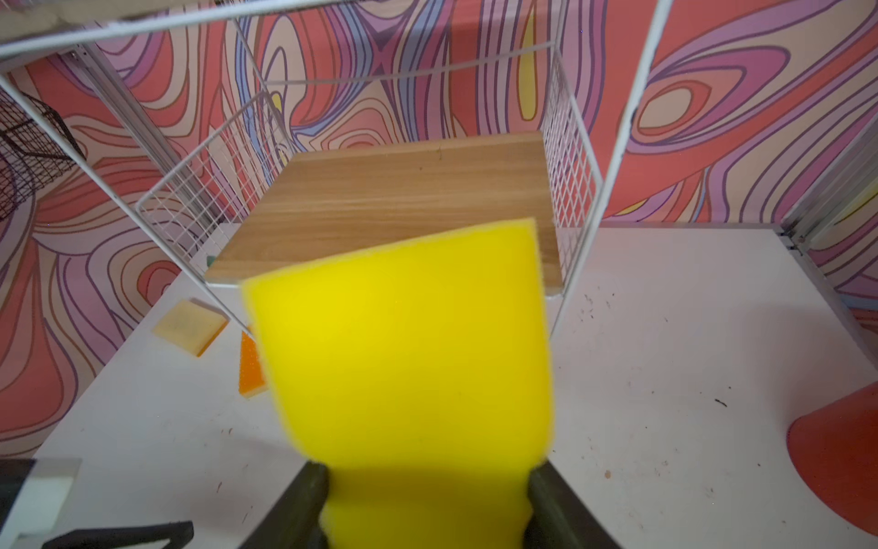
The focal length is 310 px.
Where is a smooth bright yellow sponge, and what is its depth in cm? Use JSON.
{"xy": [404, 336], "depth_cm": 7.1}
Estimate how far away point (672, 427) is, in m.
0.358
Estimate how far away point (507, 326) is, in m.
0.070
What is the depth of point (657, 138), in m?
0.481
